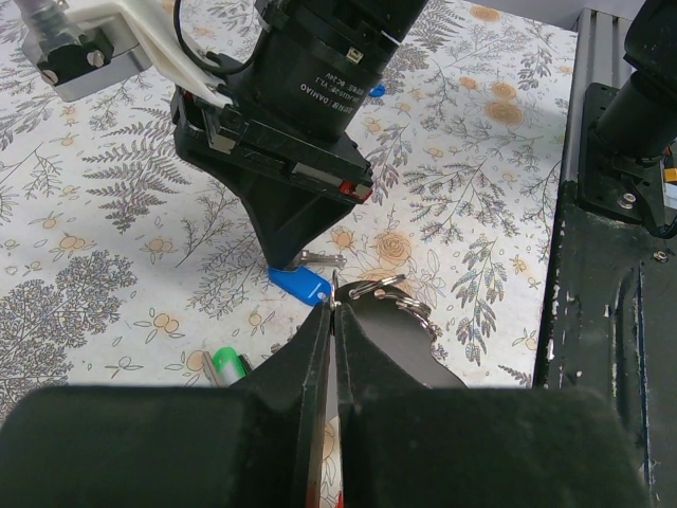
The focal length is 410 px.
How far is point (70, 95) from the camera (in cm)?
15.6
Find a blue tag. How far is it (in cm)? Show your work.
Position in the image: (304, 285)
Opposite edges: (292, 293), (307, 268)
Apparent size = √((307 − 292)² + (293 − 268)²) = 29 px
Real size ≈ 2.1 cm
Distance from the camera = focal length × real size ÷ apparent size = 410 × 2.1 ÷ 29 = 29.7 cm
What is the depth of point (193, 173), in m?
0.331
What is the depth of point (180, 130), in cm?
17.8
